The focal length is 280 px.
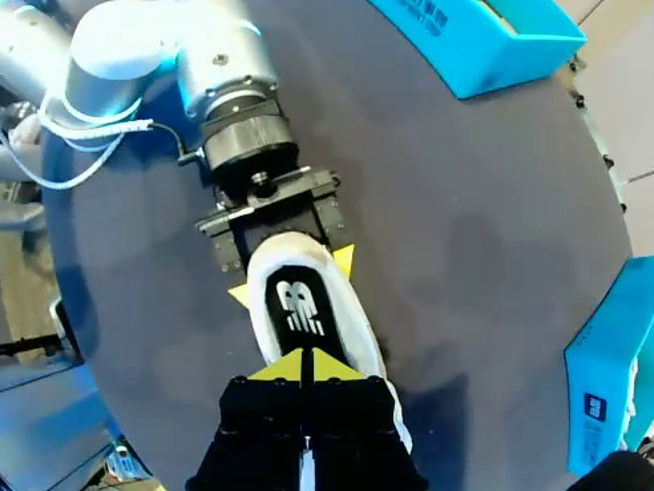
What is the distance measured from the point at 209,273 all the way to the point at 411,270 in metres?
0.22

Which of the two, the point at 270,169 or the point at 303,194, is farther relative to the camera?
the point at 303,194

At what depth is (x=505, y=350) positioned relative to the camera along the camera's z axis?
0.29 meters

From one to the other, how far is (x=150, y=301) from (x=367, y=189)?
28.3cm

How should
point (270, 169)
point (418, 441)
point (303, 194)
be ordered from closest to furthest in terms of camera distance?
point (270, 169)
point (303, 194)
point (418, 441)

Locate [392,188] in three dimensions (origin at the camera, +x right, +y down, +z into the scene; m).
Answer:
(0.074, -0.064, 0.304)

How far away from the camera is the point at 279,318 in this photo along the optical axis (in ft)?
0.79

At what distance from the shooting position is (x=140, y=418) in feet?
0.85

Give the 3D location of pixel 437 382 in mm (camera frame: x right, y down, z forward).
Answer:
(134, 161, 285)

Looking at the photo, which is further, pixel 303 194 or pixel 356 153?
pixel 356 153

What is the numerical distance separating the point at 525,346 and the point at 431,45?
0.43m

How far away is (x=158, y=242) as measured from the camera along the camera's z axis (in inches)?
11.26

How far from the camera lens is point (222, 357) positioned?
0.910ft

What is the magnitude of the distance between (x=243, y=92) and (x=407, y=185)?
0.655 ft

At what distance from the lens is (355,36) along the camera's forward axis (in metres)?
0.33

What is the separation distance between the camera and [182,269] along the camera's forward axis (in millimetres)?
285

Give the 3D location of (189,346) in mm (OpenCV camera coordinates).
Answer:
(-155, 116, 276)

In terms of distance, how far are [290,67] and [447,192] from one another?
0.26 m

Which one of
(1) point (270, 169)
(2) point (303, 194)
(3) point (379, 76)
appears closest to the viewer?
(1) point (270, 169)

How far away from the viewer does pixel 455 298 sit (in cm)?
29.6

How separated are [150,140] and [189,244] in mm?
158

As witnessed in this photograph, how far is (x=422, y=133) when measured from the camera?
1.027 ft

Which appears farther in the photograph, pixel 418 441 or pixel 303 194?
pixel 418 441
